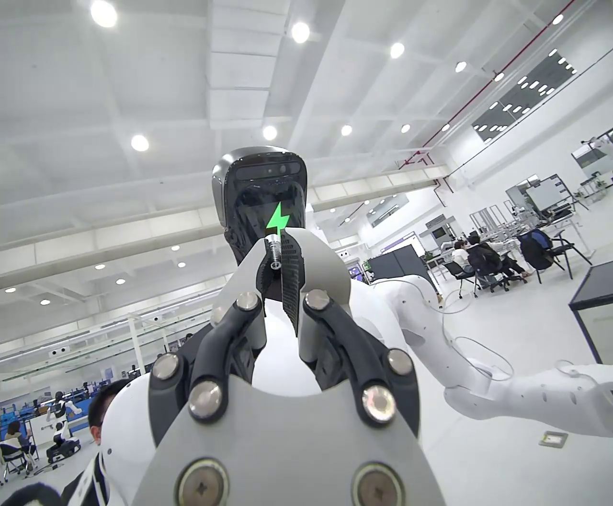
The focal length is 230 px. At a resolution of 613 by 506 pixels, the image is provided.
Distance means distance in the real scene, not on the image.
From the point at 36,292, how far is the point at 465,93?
366.62 inches

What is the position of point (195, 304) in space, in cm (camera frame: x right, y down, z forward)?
(-254.8, 147.0, 588.9)

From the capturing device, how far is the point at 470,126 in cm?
538.0

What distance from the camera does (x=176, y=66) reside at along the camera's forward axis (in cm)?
252.3

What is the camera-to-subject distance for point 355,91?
3.599 m

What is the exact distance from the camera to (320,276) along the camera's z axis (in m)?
0.097

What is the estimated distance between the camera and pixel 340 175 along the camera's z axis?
18.477 feet

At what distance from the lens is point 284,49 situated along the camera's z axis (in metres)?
2.761

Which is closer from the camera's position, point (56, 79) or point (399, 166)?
point (56, 79)

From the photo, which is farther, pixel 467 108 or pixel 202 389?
pixel 467 108

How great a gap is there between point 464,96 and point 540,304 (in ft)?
14.090

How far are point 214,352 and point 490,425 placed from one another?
2.140m

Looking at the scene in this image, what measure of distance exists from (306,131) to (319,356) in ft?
14.665

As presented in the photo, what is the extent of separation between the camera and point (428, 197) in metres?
6.180

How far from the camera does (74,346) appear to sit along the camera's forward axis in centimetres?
483.4

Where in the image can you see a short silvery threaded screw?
[274,253]

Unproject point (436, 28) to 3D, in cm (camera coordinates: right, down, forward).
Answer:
(205.4, -316.1, 297.7)
